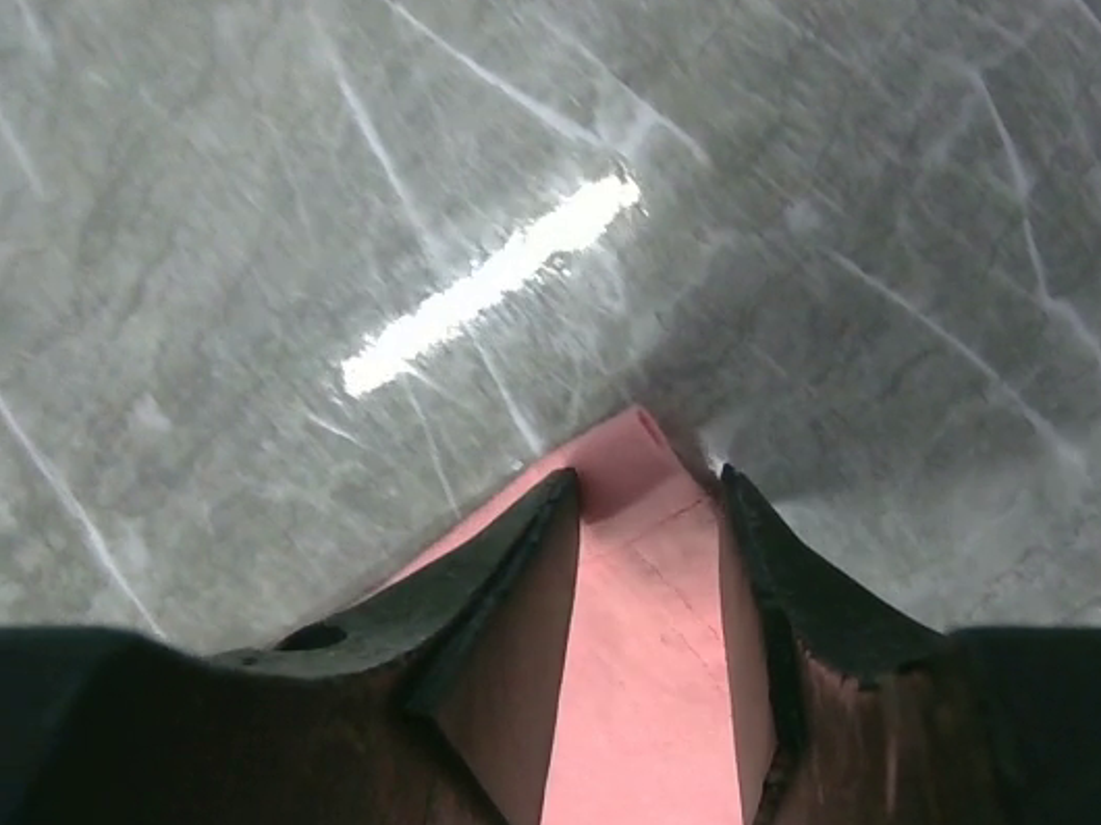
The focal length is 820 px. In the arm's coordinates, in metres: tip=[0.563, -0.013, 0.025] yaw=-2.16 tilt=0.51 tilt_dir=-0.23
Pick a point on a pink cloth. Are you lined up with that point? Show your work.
Pink cloth: at (642, 813)
Where the gripper would land: (652, 475)
Error right in the image ≈ -0.004 m
Error up in the image ≈ -0.094 m
Image right, in the arm's axes = (cos(yaw), sin(yaw)) = (cos(-2.16), sin(-2.16)) = (-0.556, -0.831)
Image up, in the arm's axes = (-sin(yaw), cos(yaw)) = (0.831, -0.556)
Move = error right × image right + error up × image up = -0.004 × (-0.556, -0.831) + (-0.094) × (0.831, -0.556) = (-0.076, 0.056) m
Goal = tip + move = (0.563, -0.013) + (-0.076, 0.056) = (0.487, 0.043) m
Distance to move = √((-0.076)² + 0.056²) = 0.094 m
Lined up (within 0.02 m)? 0.094 ≥ 0.02, so no
